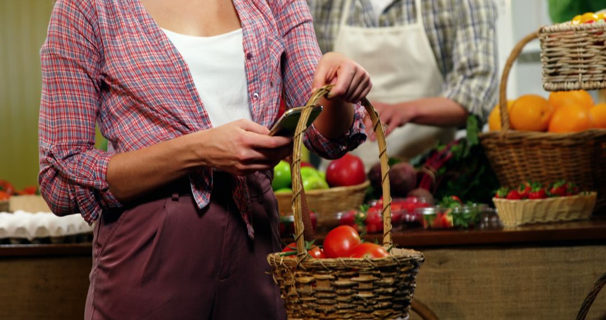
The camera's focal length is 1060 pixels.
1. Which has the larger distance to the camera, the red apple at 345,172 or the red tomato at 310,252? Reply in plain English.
The farther one is the red apple.
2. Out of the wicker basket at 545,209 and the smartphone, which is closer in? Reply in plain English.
That's the smartphone.
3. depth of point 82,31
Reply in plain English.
It's about 1.70 m away.
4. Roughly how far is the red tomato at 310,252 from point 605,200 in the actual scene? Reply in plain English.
roughly 1.05 m
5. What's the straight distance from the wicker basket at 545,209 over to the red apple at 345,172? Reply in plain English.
Approximately 0.50 m.
